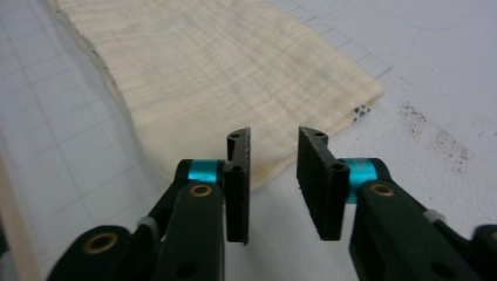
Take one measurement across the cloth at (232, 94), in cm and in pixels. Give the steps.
Real size ≈ 17.5 cm
Endpoints: (113, 94), (381, 94)
Apparent size = 381 - 113 = 268 px
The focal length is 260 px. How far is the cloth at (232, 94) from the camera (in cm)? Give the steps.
Distance = focal length × real size / apparent size = 260 × 17.5 / 268 = 17.0 cm
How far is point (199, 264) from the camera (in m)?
0.046
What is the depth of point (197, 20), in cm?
21.3
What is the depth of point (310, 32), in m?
0.191
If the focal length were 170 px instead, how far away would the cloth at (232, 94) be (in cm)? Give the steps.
Distance = focal length × real size / apparent size = 170 × 17.5 / 268 = 11.1 cm
